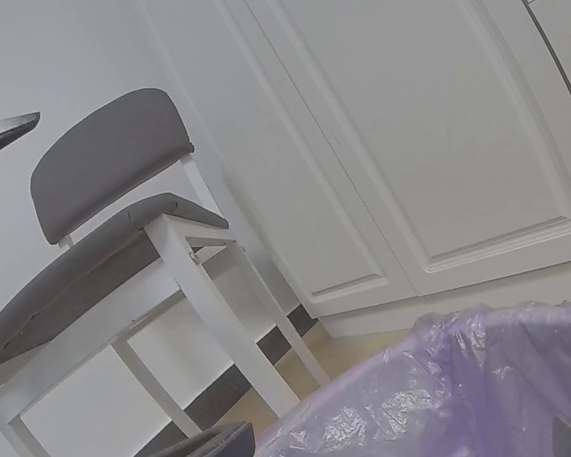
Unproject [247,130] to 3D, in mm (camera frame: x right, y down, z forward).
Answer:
(-93, -226, 773)

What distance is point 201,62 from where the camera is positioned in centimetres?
79.6

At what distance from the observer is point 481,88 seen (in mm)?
375

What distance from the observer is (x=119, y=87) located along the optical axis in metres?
1.103

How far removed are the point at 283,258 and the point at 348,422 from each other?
72.1 centimetres

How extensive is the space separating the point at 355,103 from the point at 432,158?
164mm

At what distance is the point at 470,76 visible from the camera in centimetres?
37.9

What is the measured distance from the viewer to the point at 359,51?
0.489 meters

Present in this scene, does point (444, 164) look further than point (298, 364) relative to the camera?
No

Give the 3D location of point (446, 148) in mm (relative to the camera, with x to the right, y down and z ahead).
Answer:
(237, -129, 449)

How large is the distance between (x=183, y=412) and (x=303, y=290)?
43.7 cm

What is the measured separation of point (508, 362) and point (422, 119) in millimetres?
416

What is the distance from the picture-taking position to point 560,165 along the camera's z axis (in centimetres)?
32.9

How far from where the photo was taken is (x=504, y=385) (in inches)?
5.28

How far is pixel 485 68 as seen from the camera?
360 millimetres

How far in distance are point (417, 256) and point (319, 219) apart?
23.9 centimetres

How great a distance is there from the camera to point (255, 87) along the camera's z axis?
2.280 ft

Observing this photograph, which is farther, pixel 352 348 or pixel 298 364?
pixel 298 364

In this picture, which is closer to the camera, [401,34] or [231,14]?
[401,34]

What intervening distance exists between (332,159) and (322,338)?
0.575m

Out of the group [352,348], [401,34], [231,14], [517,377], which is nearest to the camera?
[517,377]

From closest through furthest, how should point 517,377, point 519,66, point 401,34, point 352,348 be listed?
point 517,377, point 519,66, point 401,34, point 352,348

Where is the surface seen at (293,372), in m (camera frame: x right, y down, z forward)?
(0.007, 0.406, 0.888)
